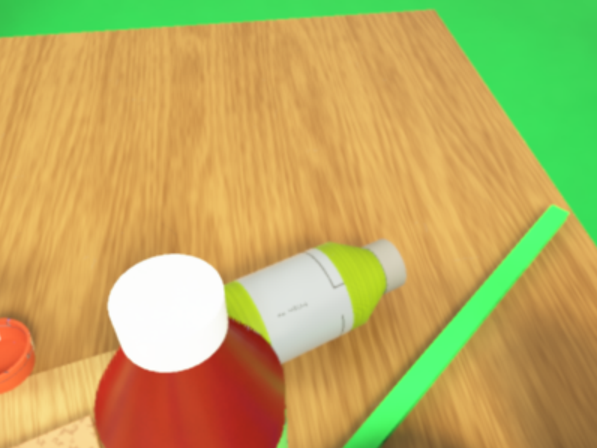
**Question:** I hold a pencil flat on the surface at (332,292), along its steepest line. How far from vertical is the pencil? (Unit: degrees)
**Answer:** 51

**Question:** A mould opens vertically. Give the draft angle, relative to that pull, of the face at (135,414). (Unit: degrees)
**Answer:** 29

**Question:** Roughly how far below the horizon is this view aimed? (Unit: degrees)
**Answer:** 44

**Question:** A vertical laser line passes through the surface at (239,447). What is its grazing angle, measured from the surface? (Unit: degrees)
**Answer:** 29

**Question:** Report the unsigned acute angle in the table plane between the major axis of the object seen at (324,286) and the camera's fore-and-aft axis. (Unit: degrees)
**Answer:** 61

